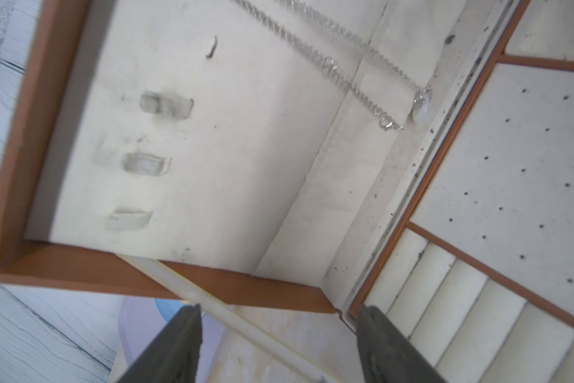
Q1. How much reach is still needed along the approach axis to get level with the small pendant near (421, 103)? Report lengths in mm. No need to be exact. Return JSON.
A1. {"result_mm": 81}

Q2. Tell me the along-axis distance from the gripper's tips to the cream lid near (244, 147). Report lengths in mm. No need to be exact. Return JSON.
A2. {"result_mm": 52}

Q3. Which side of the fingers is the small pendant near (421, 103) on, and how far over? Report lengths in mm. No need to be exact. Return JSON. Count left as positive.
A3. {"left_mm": -86}

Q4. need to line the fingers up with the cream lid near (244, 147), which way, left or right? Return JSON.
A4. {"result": "left"}

